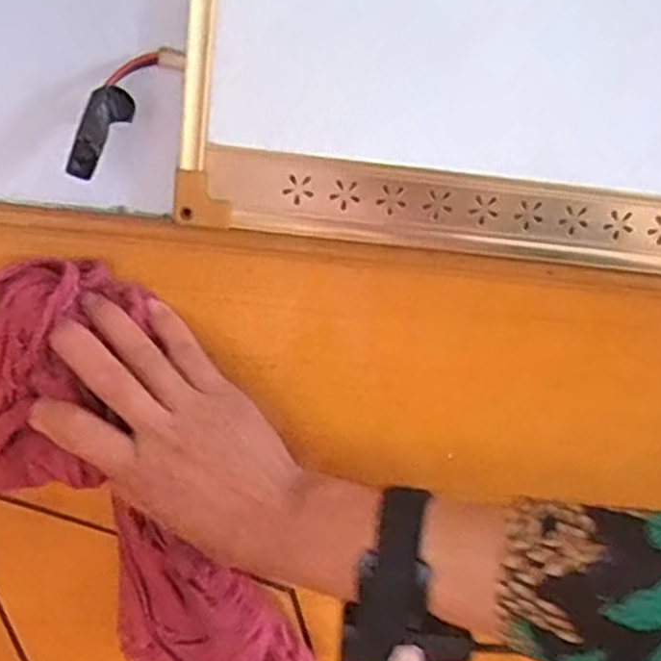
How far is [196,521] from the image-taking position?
0.385 m

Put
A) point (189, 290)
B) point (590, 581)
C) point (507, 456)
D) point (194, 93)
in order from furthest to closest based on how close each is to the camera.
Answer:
point (507, 456) > point (189, 290) > point (194, 93) > point (590, 581)

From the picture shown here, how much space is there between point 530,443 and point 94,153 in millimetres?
304

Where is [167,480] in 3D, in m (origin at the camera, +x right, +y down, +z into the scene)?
(-0.081, 0.075, 0.378)

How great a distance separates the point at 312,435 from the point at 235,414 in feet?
0.243

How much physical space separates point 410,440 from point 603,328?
0.132 meters

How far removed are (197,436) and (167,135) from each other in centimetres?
16.0

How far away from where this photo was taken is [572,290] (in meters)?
0.440

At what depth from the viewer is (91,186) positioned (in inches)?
16.13

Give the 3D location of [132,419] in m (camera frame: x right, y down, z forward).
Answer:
(-0.099, 0.045, 0.375)

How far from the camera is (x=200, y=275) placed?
0.419 meters

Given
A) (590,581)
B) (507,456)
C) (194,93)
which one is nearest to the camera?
(590,581)

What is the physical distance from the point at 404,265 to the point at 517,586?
0.176 metres

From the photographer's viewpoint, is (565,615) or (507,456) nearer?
(565,615)

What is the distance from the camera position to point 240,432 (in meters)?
0.400

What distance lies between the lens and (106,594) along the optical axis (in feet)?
1.590

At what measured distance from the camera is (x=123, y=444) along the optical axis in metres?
0.376

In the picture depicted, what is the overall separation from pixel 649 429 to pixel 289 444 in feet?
0.736

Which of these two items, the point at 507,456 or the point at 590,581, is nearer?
the point at 590,581

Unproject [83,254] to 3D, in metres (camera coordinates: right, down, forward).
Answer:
(-0.137, -0.042, 0.413)

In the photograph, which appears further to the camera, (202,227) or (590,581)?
(202,227)

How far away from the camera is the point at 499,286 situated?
43.5 cm

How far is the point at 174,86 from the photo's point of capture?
0.391 meters
